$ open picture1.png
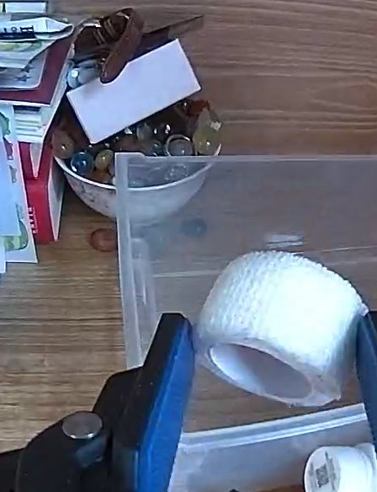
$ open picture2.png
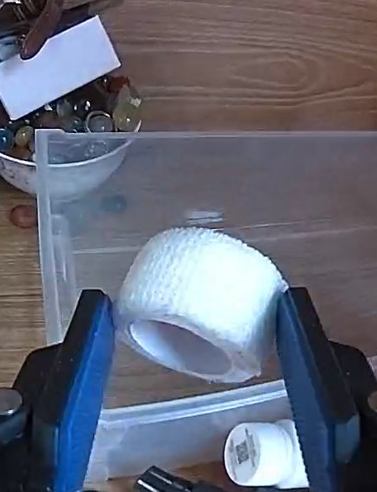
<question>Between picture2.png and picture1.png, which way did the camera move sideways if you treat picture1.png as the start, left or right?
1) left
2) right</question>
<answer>2</answer>
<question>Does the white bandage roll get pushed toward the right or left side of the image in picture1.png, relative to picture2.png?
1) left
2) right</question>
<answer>2</answer>
